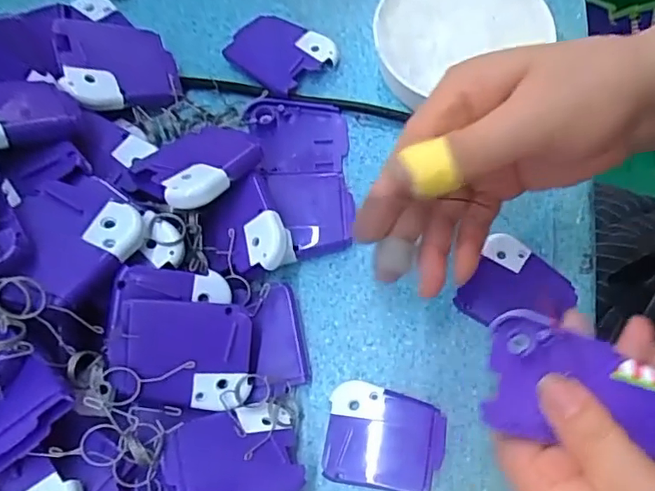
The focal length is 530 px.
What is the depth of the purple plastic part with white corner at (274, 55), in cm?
33.5
